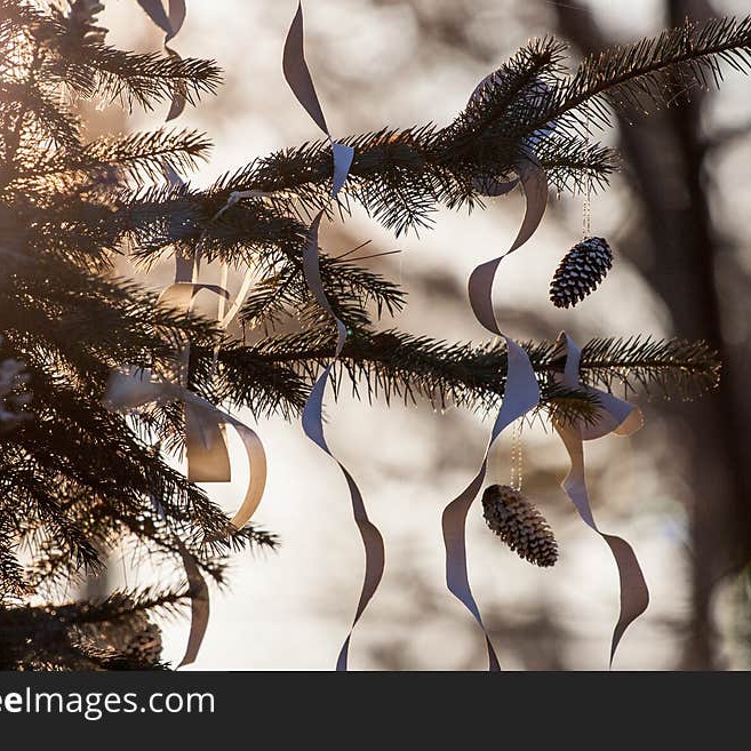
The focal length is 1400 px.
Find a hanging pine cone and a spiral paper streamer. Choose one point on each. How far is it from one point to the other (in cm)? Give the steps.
Hanging pine cone: at (519, 525), depth ~ 93.4 cm
Spiral paper streamer: at (510, 404), depth ~ 85.8 cm
Gap across the image ~ 8.4 cm
Depth gap = 93.4 - 85.8 = 7.6 cm
Straight-line distance = sqrt(gap across the image**2 + depth gap**2) = sqrt(8.4**2 + 7.6**2) = 11.3 cm
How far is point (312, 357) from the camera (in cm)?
93.9
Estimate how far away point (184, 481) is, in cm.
88.8
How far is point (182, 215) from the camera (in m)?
0.876
